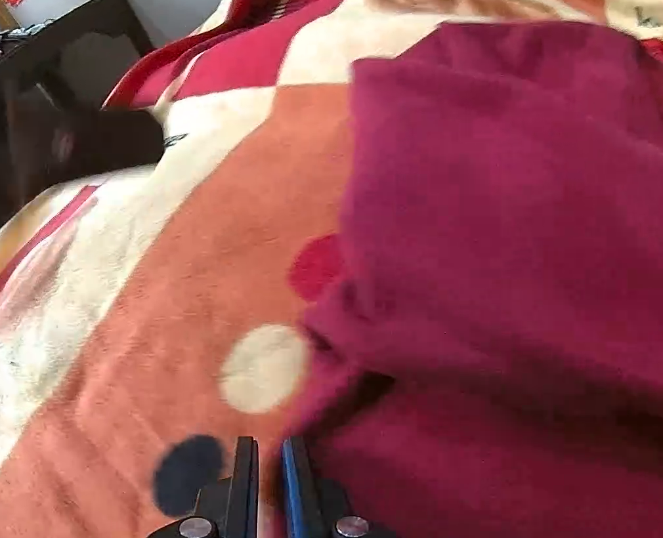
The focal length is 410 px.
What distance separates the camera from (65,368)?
161 millimetres

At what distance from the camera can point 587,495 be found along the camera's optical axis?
83mm

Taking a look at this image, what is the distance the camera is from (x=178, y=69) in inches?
13.02

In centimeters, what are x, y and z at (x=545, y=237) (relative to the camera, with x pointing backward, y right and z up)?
(-11.4, 6.7, 1.2)

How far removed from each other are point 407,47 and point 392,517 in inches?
9.18

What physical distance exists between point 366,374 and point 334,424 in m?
0.018

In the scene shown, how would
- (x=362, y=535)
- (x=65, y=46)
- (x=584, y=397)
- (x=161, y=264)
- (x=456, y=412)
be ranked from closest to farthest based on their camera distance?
(x=362, y=535) < (x=584, y=397) < (x=456, y=412) < (x=161, y=264) < (x=65, y=46)

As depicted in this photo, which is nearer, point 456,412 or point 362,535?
point 362,535

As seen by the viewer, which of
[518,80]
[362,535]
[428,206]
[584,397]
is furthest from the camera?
[518,80]

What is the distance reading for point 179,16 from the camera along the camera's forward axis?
1.271m

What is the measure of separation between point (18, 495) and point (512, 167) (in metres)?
0.249

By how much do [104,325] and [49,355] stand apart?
37 mm

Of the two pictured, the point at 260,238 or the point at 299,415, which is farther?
the point at 260,238

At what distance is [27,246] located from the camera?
0.264 metres

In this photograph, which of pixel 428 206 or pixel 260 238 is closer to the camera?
pixel 428 206

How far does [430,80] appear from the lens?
163 millimetres

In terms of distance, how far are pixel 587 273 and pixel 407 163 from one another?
0.242 feet

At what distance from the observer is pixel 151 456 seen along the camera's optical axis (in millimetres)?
129

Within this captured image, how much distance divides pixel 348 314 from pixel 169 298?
9.0 centimetres

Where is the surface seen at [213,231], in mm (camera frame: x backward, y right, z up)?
(-190, -56, 19)

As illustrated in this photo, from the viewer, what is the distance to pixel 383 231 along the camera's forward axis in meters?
0.134

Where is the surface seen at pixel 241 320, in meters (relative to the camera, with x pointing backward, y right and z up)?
(-0.160, -0.036, -0.021)

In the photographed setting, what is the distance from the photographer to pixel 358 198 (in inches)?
5.86
